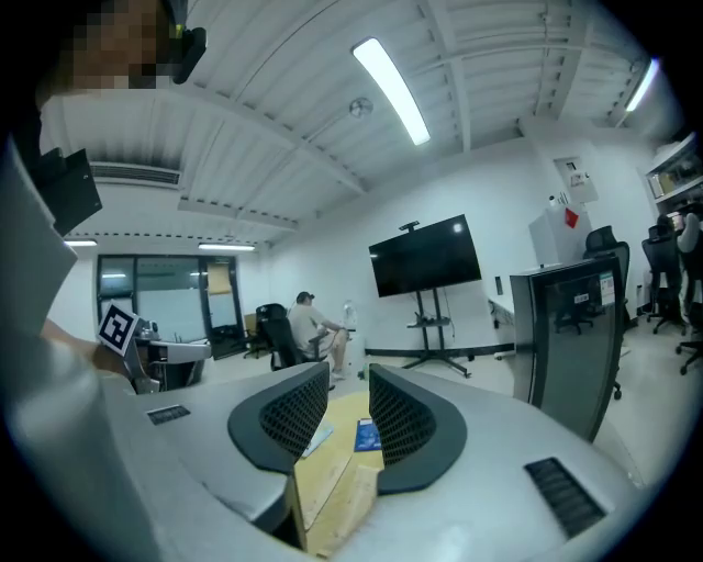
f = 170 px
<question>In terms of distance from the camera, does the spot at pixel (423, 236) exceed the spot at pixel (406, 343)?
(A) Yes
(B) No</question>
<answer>B</answer>
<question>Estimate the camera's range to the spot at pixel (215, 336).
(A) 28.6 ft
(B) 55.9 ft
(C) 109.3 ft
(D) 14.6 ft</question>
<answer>D</answer>
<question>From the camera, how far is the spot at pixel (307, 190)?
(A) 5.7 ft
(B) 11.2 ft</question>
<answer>B</answer>
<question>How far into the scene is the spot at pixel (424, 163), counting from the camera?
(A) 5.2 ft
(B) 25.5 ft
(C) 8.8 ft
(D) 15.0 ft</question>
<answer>C</answer>
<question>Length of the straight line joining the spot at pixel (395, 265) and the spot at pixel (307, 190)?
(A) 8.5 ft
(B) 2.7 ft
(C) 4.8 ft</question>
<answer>A</answer>
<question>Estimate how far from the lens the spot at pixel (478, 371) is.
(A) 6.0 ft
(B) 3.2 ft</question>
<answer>A</answer>
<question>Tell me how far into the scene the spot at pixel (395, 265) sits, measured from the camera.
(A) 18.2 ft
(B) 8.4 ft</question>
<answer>B</answer>
